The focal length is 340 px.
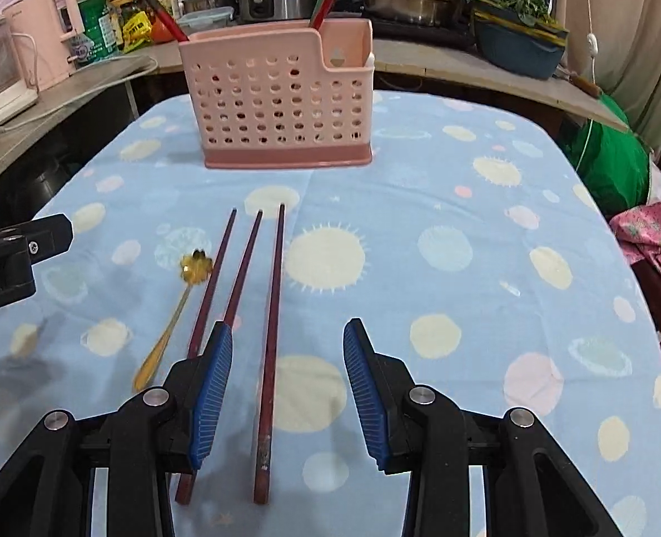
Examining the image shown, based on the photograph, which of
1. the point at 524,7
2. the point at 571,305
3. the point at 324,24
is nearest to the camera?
the point at 571,305

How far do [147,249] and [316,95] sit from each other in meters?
0.210

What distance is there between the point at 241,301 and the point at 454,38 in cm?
76.3

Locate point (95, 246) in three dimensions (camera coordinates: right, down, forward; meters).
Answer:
(-0.221, -0.018, 0.272)

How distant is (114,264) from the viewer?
10.17 inches

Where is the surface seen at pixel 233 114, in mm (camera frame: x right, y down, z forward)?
(-93, -152, 306)

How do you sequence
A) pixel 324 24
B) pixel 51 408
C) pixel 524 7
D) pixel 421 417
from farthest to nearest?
pixel 524 7 → pixel 324 24 → pixel 51 408 → pixel 421 417

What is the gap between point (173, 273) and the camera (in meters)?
0.254

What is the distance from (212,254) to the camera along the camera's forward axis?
0.269m

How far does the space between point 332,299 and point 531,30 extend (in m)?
0.678

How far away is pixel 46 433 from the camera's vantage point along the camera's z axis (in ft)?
0.170

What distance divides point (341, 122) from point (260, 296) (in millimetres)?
190

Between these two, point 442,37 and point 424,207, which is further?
point 442,37

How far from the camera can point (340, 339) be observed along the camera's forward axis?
22.1 cm

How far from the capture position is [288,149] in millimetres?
336

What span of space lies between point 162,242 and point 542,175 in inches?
16.92

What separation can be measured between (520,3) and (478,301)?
0.625 m

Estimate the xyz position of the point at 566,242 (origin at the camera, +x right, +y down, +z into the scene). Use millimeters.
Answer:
(233, -21, 280)

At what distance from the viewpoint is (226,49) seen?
0.252 m

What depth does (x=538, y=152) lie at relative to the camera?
1.313 ft

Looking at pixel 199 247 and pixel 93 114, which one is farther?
pixel 93 114

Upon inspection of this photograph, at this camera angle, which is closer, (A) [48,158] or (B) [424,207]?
(B) [424,207]

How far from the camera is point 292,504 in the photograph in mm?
152
